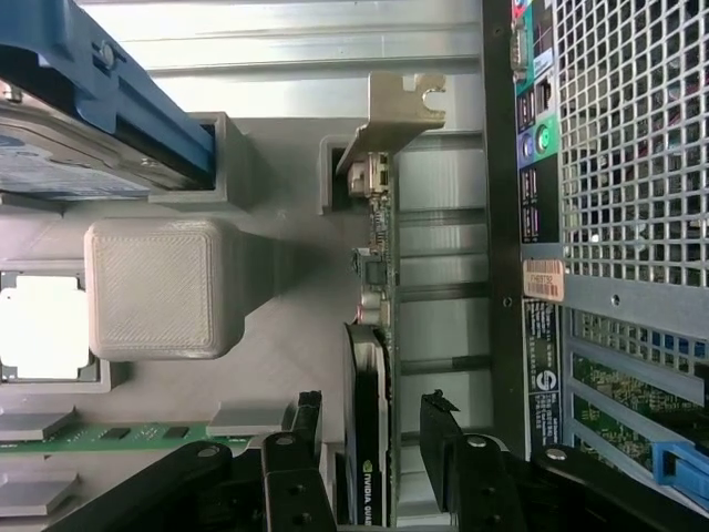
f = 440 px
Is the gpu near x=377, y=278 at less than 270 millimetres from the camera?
yes
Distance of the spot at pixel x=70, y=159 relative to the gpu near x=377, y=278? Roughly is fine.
101 millimetres
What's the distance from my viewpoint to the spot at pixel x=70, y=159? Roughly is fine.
126 millimetres
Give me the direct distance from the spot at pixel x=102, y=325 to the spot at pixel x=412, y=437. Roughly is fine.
191 millimetres
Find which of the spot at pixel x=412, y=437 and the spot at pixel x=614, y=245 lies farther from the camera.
the spot at pixel x=412, y=437
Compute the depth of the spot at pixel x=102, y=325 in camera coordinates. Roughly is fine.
84 millimetres
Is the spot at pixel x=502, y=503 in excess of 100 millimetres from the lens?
no
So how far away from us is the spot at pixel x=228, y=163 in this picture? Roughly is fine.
186 millimetres
